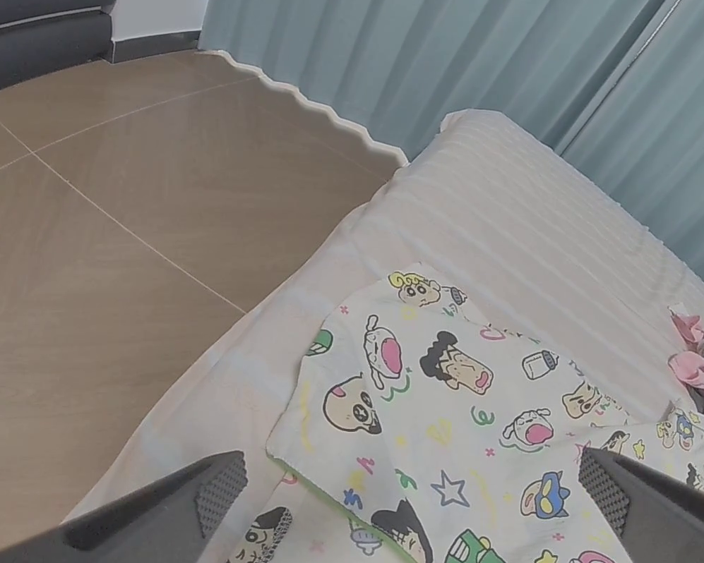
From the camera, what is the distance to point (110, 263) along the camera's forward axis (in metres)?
0.709

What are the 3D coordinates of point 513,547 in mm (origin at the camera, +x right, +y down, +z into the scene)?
(102, 181, 197)

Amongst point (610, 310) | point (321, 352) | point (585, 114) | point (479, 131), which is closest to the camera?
point (321, 352)

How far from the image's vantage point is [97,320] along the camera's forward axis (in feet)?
2.050

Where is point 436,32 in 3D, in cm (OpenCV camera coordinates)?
(28.8, -94.3, 118.5)

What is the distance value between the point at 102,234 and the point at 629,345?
1.020 meters

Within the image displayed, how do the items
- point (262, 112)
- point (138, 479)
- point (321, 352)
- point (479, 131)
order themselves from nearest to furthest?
point (138, 479), point (321, 352), point (479, 131), point (262, 112)

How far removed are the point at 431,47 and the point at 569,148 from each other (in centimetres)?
65.9

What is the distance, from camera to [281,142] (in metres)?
1.258

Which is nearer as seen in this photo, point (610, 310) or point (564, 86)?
point (610, 310)

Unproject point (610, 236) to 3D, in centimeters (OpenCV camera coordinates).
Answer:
(59.2, -10.4, 71.2)

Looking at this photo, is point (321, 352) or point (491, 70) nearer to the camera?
point (321, 352)

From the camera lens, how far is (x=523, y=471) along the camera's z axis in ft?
0.785

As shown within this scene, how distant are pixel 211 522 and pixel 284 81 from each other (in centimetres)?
179.8

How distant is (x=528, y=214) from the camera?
1.906ft

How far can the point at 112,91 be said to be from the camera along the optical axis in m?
1.091

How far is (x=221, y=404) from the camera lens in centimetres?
21.6

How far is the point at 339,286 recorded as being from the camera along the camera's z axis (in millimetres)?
315

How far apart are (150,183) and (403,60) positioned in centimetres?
102.9

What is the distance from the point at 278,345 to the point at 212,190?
83.8cm

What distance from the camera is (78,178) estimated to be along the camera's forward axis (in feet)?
2.645

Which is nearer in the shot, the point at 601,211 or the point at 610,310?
the point at 610,310

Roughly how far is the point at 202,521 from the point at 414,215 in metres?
0.395
